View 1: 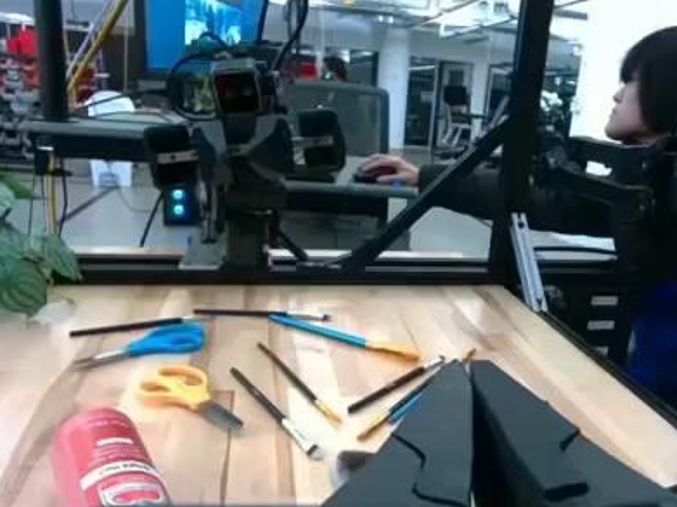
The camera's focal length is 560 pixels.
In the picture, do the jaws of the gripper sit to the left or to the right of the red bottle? Right
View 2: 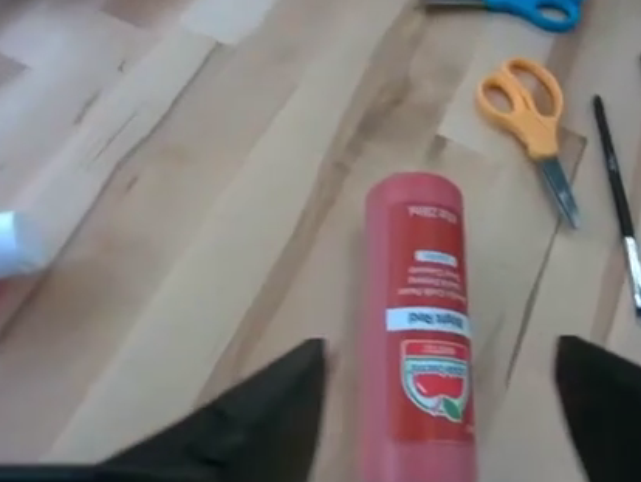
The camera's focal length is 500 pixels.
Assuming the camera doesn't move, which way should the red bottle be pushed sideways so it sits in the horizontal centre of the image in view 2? Left
